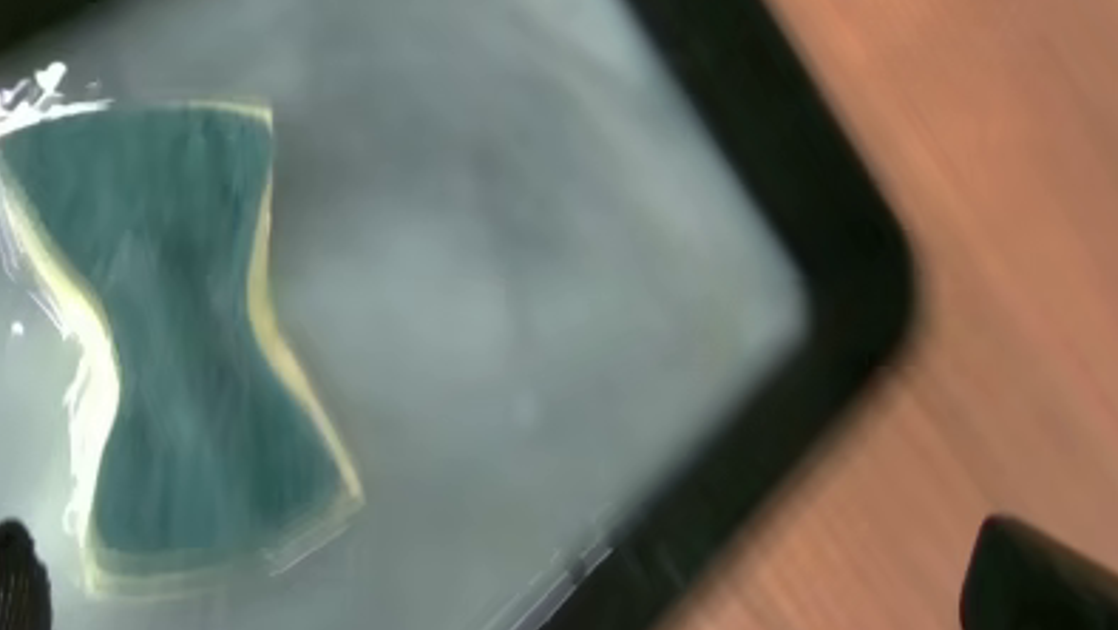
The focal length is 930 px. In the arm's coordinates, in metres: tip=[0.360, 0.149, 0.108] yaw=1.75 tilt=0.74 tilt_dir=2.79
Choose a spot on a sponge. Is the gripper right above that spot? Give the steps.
Sponge: pixel (217, 483)
Where the gripper would land: (305, 488)
Offset right in the image ≈ -0.016 m
Offset up in the image ≈ 0.002 m
Image right, in the arm's axes = (cos(yaw), sin(yaw)) = (cos(1.75), sin(1.75)) = (-0.178, 0.984)
Image up, in the arm's axes = (-sin(yaw), cos(yaw)) = (-0.984, -0.178)
Move = offset right × image right + offset up × image up = -0.016 × (-0.178, 0.984) + 0.002 × (-0.984, -0.178) = (0.001, -0.016) m
New position = tip + move = (0.360, 0.149) + (0.001, -0.016) = (0.361, 0.133) m
Distance to move = √(0.001² + (-0.016)²) = 0.016 m
Lined up (within 0.02 m)? 0.016 < 0.02, so yes
